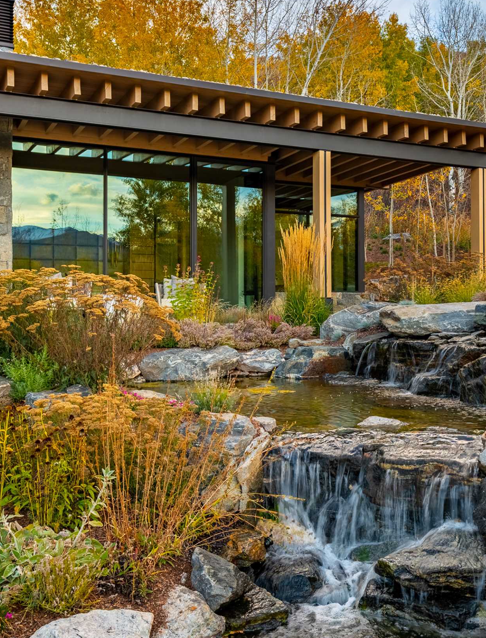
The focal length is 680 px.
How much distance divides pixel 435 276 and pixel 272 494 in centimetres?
868

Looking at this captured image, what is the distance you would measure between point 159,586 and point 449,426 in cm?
294

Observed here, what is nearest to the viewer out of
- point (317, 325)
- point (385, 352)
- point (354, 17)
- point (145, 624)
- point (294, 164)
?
point (145, 624)

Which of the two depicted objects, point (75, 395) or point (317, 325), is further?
point (317, 325)

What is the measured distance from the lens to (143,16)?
21.1m

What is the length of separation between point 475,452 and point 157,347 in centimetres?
501

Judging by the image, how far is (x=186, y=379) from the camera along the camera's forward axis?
24.6ft

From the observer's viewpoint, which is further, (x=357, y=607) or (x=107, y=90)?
(x=107, y=90)

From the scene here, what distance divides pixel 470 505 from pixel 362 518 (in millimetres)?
645

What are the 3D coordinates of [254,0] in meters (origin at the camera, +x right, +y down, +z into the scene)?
(0.36, -9.11, 19.88)

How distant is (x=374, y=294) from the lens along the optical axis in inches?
491

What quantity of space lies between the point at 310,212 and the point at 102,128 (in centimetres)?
502

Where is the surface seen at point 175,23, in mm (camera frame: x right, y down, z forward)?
(-2018, -8895, 21040)

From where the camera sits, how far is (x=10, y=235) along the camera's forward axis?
999 centimetres

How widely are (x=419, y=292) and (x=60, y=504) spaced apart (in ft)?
26.3

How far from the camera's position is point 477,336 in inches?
292

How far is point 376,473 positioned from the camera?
4011 mm

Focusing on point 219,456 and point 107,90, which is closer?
point 219,456

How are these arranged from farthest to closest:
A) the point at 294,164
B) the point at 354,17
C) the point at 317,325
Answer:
the point at 354,17
the point at 294,164
the point at 317,325

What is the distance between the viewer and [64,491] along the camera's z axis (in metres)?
3.38

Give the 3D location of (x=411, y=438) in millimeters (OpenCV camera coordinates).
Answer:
(1126, 795, 4450)

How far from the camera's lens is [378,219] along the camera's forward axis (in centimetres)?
2396

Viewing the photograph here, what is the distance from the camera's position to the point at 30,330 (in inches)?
214
